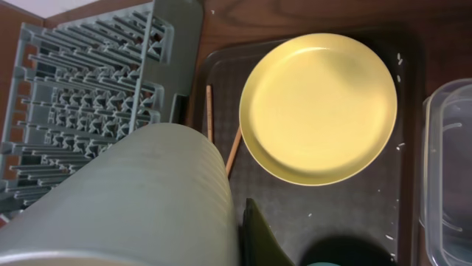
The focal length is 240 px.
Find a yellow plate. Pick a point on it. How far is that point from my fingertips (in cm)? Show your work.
Where the fingertips would meet: pixel (233, 219), depth ≈ 9.5 cm
Yellow plate: pixel (318, 106), depth ≈ 29.8 cm
Ahead = object depth − fingertip depth = 29.8 − 9.5 = 20.3 cm
Right of the fingertips ≈ 10.6 cm
Down from the fingertips ≈ -6.7 cm
Straight-line distance = √(ahead² + right² + down²) = √(20.3² + 10.6² + (-6.7)²) = 23.9 cm
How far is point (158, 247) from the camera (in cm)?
5.3
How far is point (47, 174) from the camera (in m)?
0.566
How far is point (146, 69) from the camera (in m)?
0.341
